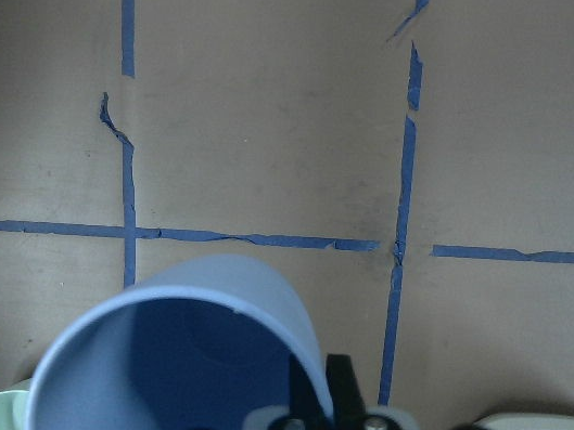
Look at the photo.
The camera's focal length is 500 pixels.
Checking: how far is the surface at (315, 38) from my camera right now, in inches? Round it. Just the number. 16
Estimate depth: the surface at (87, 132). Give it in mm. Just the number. 423
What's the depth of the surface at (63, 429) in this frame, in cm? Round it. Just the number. 14
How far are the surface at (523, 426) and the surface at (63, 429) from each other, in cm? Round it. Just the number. 42
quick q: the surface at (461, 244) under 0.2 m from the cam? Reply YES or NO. NO
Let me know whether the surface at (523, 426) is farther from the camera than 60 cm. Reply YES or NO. NO
